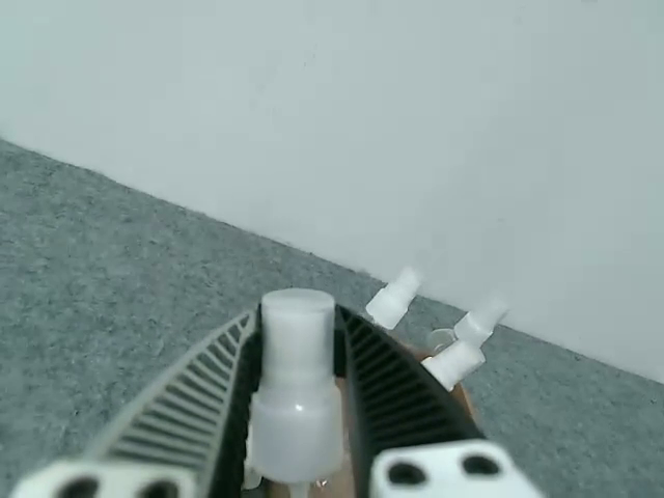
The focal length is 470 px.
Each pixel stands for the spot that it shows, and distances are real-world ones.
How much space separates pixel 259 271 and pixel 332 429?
0.300 metres

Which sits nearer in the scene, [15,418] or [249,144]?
[15,418]

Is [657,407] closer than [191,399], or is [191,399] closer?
[191,399]

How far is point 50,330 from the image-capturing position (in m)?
0.289

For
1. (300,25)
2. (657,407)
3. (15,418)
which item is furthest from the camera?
(657,407)

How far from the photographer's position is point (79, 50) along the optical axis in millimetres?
407

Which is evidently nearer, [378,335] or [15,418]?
[378,335]

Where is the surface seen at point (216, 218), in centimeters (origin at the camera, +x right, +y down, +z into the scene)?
(-11.9, -3.6, 48.4)

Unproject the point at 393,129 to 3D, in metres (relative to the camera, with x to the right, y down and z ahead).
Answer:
(0.060, -0.118, 0.444)

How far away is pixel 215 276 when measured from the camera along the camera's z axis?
1.275 ft

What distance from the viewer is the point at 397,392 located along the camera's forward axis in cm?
9.5

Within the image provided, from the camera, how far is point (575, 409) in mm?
484

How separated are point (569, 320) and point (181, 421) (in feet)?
1.935

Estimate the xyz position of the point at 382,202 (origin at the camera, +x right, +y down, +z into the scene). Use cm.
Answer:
(5.3, -5.2, 48.6)

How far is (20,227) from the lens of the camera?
33.5 centimetres

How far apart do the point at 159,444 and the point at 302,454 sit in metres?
0.050

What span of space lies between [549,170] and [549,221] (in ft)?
0.198

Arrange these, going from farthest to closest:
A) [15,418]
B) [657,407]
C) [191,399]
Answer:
[657,407], [15,418], [191,399]

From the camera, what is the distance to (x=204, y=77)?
16.33 inches

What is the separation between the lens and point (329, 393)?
0.411 feet

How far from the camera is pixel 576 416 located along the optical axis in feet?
1.560

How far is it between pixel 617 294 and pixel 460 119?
29.9 cm

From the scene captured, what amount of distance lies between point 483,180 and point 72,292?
37.9cm
